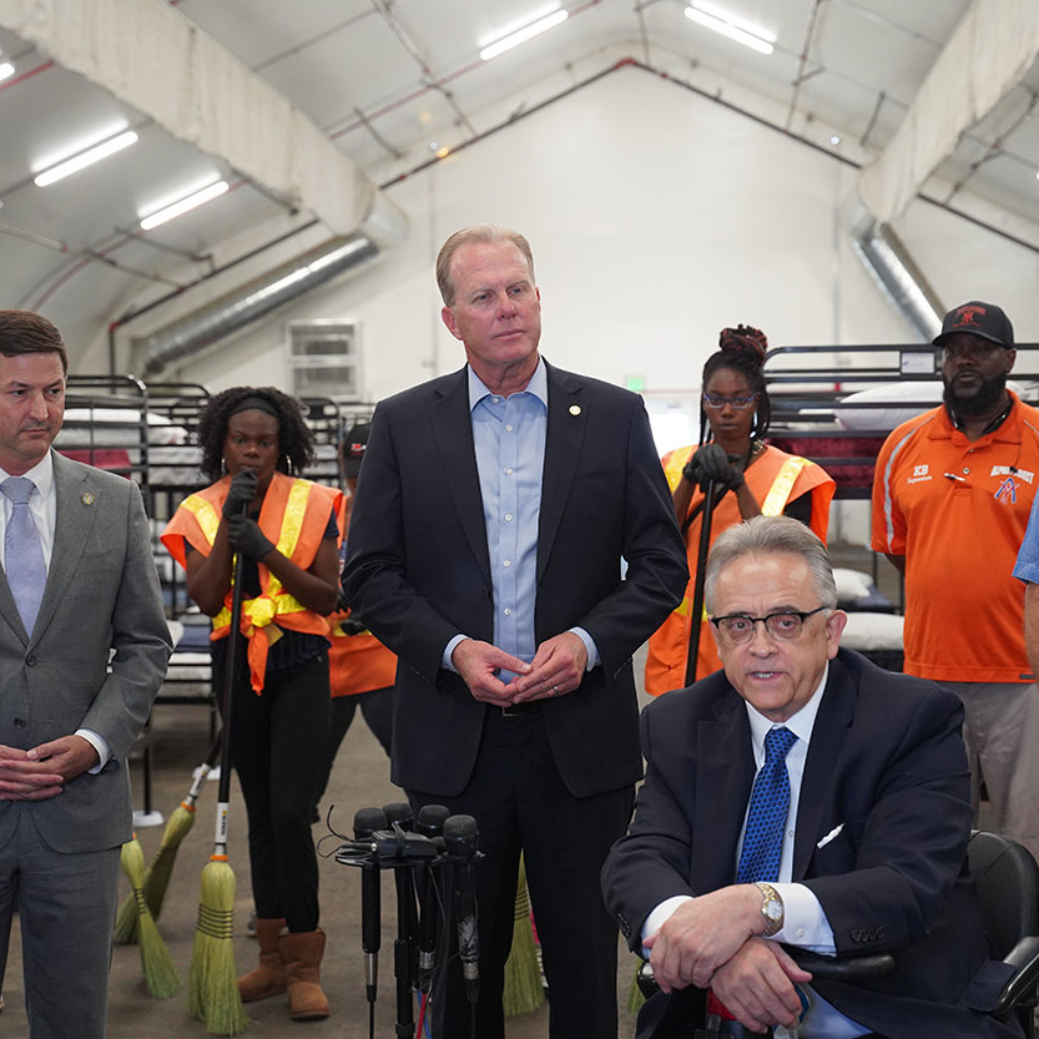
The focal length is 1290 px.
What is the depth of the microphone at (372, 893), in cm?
199.5
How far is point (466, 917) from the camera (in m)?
2.018
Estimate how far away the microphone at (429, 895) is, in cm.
202.5
